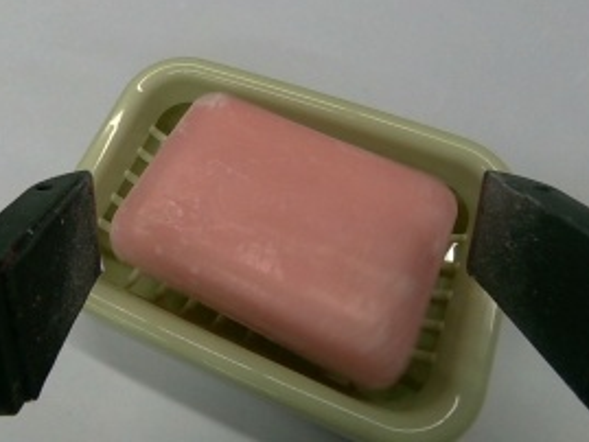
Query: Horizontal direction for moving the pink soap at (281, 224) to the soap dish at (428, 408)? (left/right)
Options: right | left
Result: right
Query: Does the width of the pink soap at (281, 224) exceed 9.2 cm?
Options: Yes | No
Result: No
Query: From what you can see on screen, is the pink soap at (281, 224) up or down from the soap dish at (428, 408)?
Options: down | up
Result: up
